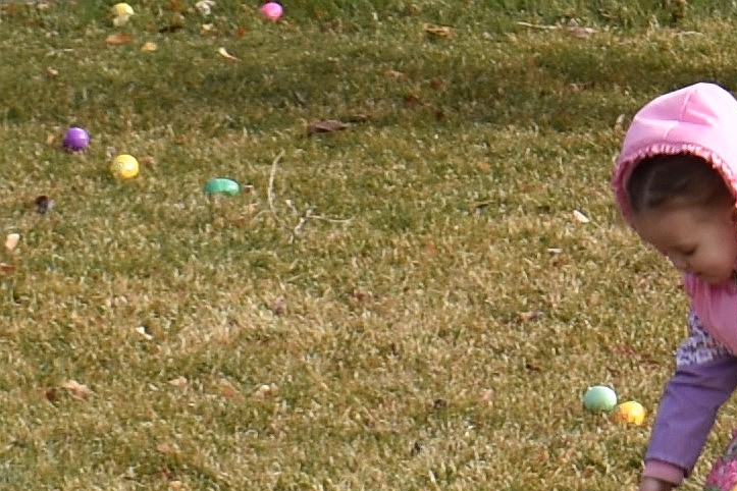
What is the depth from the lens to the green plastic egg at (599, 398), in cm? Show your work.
Opposite edges: (582, 399), (618, 399)
Real span parallel to the image plane ≈ 9.9 cm
Apparent span = 618 - 582 = 36 px
Focal length ≈ 3610 px
Distance = focal length × real span / apparent span = 3610 × 9.9 / 36 = 992.8 cm
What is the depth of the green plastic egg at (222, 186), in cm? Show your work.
Opposite edges: (204, 187), (240, 188)
Real span parallel to the image plane ≈ 13.4 cm
Apparent span = √((240 - 204)² + (188 - 187)²) = 36 px
Distance = focal length × real span / apparent span = 3610 × 13.4 / 36 = 1343.7 cm
